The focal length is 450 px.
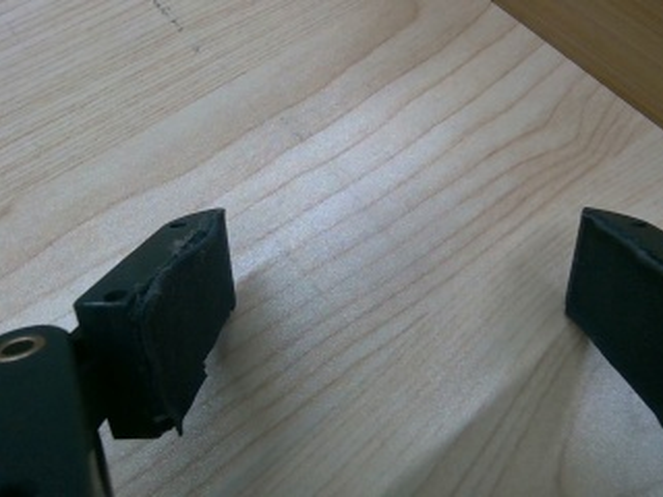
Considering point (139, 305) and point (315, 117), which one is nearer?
point (139, 305)

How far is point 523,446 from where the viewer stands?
0.086 m

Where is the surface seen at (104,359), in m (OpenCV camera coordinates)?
(-0.032, 0.016, 0.066)

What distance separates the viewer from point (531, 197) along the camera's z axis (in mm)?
108

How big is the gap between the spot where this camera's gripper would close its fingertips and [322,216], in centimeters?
2.4

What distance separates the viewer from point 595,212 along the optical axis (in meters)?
0.079

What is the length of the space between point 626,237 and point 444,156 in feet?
0.178

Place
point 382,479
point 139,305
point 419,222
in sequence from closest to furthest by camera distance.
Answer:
point 139,305 < point 382,479 < point 419,222

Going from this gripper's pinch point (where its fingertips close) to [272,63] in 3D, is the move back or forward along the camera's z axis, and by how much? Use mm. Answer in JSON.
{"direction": "forward", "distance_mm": 22}

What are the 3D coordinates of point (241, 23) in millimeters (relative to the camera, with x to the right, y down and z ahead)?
(-27, -69, 140)

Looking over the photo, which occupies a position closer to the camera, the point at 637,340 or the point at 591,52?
the point at 637,340

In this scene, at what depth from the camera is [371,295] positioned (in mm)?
101

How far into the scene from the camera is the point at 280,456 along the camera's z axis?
0.089m

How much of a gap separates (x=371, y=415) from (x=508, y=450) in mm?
28

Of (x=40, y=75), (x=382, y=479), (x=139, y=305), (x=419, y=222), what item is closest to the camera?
(x=139, y=305)

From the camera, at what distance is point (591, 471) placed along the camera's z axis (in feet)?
0.271

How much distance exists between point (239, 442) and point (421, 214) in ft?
0.210

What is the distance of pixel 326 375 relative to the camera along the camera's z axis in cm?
9.5

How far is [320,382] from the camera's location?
9.4cm

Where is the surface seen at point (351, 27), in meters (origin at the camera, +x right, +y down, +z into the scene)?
(0.006, -0.067, 0.136)

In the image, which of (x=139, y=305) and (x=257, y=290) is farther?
(x=257, y=290)

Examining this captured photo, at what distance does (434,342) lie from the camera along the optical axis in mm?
96

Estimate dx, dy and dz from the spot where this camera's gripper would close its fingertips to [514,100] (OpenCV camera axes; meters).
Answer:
(0.031, -0.043, 0.011)

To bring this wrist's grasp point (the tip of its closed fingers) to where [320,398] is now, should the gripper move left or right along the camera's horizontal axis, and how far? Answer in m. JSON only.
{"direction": "left", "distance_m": 0.022}

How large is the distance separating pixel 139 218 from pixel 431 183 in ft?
0.237

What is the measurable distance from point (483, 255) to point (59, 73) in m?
0.129

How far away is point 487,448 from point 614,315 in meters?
0.036
